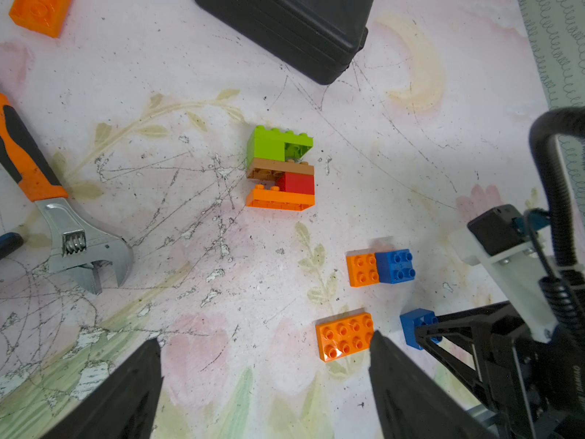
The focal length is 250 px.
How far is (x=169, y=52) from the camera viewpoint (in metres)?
0.240

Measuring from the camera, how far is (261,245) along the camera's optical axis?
0.251 meters

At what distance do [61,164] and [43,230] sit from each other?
0.175 feet

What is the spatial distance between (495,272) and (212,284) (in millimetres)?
237

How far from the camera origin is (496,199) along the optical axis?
16.35 inches

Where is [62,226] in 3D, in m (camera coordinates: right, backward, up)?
(-0.182, -0.175, -0.005)

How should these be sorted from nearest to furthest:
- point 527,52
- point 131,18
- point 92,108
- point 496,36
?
point 92,108 < point 131,18 < point 496,36 < point 527,52

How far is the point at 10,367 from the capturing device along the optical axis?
15.9cm

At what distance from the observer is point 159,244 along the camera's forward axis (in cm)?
21.1

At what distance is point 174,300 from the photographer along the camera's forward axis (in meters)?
0.210

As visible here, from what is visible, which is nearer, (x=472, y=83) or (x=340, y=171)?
(x=340, y=171)

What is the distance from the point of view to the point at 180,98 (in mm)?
238

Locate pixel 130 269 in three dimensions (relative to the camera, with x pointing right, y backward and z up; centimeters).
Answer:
(-13.7, -19.5, -3.9)

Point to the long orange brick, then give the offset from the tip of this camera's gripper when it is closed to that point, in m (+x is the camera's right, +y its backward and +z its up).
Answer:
(344, 337), offset (0.061, -0.166, -0.064)

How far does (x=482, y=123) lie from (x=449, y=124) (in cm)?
7.8

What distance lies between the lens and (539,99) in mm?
516

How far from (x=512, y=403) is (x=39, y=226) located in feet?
1.233
